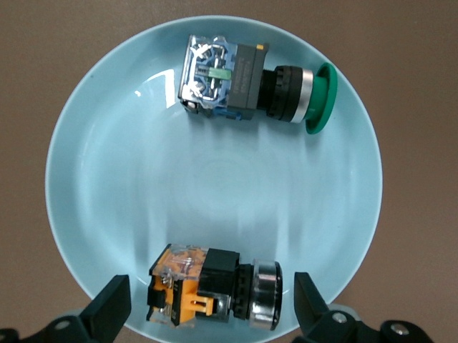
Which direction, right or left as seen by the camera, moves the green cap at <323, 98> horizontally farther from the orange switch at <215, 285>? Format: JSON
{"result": "right"}
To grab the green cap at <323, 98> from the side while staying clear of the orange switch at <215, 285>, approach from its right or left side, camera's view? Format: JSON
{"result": "right"}
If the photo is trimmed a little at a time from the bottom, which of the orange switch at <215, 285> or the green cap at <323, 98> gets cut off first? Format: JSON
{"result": "the orange switch"}
